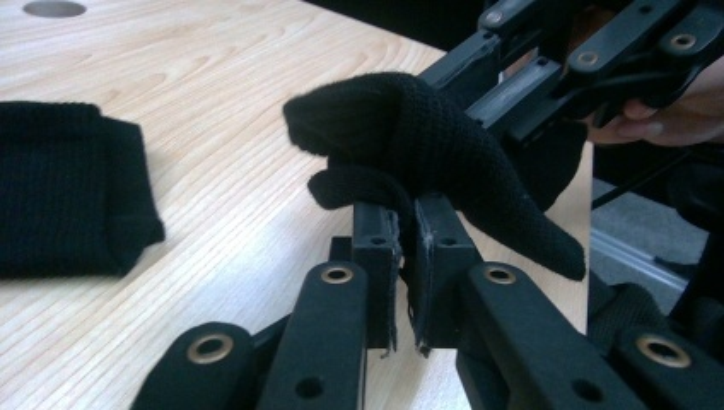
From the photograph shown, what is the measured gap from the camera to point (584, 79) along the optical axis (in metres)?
0.129

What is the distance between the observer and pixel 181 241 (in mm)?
190

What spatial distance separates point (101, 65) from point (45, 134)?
0.161 metres

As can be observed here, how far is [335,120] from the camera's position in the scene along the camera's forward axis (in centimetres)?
9.7

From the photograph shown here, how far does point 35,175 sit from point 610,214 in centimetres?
155.3

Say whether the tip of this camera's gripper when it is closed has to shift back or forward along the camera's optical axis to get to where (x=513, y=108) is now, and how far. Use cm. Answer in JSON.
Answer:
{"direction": "forward", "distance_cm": 2.2}

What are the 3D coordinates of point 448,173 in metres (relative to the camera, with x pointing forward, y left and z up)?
(0.100, -0.024, 0.008)

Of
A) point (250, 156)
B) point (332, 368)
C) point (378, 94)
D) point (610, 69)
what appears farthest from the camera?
point (250, 156)

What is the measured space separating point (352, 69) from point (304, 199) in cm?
19.8

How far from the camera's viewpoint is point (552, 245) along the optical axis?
99mm

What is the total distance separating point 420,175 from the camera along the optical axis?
9.8cm

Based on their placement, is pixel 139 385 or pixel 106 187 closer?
pixel 139 385

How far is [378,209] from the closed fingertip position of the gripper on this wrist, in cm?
2.0

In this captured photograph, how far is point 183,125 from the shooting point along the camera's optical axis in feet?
0.851

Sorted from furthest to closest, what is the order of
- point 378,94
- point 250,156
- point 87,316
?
point 250,156, point 87,316, point 378,94

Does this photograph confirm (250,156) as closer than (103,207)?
No

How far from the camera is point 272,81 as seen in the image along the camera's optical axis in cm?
32.6

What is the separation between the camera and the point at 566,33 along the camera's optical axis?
16.1cm

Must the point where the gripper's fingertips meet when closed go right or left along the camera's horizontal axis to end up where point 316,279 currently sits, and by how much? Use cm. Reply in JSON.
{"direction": "left", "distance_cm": 1.9}

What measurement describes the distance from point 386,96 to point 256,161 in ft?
0.564

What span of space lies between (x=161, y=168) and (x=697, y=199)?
1.353 ft

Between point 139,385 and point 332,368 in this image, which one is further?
point 139,385

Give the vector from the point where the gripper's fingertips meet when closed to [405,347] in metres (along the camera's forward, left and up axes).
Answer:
(0.055, -0.010, -0.058)

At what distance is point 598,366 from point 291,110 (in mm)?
93

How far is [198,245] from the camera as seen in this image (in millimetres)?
191

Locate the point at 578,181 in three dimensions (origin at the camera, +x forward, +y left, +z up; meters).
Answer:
(0.301, -0.178, 0.018)

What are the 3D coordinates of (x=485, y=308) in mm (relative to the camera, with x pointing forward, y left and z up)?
(63, -22, -18)
